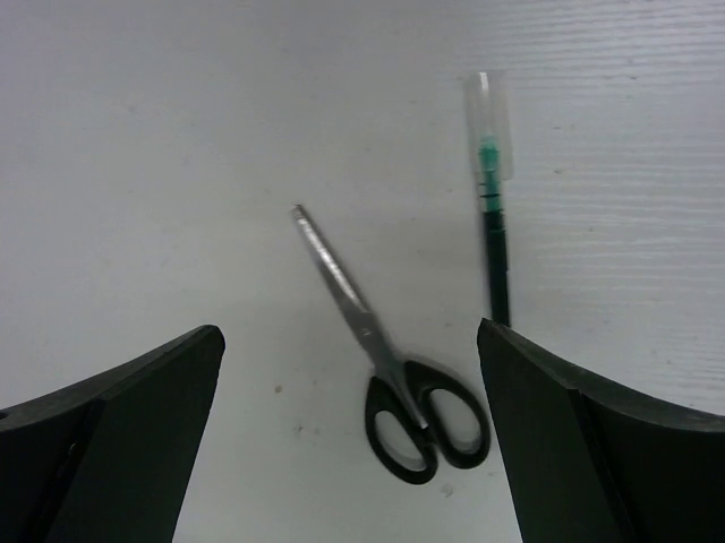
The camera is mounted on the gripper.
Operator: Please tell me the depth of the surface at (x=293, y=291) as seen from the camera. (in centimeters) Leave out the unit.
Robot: 23.8
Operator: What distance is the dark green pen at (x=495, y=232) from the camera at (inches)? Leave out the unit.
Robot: 7.7
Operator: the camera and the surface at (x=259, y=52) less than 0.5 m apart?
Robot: yes
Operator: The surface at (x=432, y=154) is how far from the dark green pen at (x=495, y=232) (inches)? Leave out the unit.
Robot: 1.8
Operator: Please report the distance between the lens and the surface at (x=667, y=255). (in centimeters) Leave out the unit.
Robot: 18.0
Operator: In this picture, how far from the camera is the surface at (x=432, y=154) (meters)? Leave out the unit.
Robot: 0.199
